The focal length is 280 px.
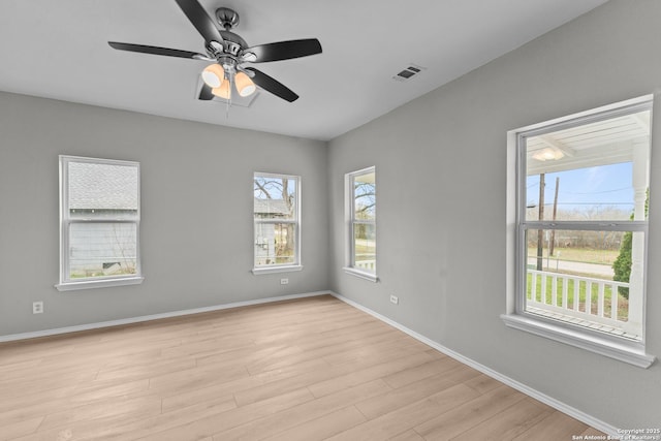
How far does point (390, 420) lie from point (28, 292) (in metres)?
4.05

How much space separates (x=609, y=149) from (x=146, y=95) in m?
4.27

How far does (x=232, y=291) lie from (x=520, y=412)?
366 cm

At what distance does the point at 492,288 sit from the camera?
2.47 meters

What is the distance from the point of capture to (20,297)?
3.16m

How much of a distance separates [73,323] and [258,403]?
2.86 metres

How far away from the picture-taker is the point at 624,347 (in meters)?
1.75

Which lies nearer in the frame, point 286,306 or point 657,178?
point 657,178

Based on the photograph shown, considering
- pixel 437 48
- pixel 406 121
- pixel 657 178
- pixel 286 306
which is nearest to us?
pixel 657 178

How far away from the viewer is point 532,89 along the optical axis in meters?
2.19

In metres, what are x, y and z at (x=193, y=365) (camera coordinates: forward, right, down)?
(2.63, -1.27, 1.34)

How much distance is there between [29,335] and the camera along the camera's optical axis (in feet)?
10.5

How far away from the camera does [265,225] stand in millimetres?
4637

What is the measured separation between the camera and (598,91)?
1847mm

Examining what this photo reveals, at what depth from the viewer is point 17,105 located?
313 cm

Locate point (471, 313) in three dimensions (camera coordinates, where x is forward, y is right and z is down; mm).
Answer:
(2639, 1310, 864)

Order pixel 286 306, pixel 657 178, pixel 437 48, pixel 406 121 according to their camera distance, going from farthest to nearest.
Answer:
pixel 286 306 → pixel 406 121 → pixel 437 48 → pixel 657 178

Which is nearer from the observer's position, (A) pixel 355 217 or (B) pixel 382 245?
(B) pixel 382 245

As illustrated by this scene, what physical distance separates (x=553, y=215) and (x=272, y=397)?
8.47ft

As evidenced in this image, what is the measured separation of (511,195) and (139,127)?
433 centimetres

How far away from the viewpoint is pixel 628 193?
1.84 m

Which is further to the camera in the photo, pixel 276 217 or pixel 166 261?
pixel 276 217

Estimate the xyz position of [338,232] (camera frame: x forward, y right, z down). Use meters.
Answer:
(4.80, 0.13, 0.21)
